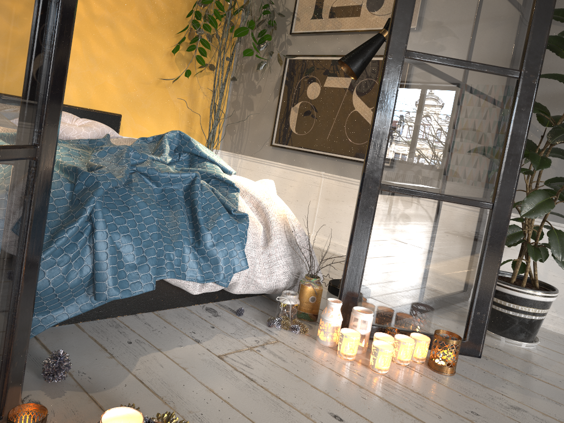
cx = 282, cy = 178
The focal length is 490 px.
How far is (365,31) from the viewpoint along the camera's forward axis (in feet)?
12.2

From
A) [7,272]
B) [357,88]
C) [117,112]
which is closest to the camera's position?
[7,272]

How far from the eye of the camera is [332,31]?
3.93 meters

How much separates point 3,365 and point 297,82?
344cm

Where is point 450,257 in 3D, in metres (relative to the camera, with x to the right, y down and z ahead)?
(0.71, 0.33, 2.06)

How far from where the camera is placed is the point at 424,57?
199 cm

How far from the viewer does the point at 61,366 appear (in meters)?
1.33

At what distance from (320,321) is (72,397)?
0.98m

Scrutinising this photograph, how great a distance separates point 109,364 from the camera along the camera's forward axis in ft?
4.94

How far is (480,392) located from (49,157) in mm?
1636

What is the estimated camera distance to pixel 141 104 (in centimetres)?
414

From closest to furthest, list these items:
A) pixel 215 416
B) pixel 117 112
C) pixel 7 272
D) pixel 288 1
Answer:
pixel 7 272
pixel 215 416
pixel 117 112
pixel 288 1

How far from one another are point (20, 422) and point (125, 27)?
11.0 feet

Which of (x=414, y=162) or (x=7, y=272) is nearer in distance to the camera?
(x=7, y=272)

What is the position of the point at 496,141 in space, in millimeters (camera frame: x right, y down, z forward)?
(890, -153, 2022)

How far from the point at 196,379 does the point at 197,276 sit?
47 cm

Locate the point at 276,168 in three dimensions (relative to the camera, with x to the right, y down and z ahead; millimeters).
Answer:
(-46, -88, 4300)

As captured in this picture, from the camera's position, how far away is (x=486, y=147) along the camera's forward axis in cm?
202

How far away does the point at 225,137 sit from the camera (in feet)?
15.8

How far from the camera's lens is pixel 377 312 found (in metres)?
2.07

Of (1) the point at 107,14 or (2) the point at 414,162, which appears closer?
(2) the point at 414,162

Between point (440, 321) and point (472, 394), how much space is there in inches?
14.5

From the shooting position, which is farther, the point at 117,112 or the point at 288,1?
the point at 288,1
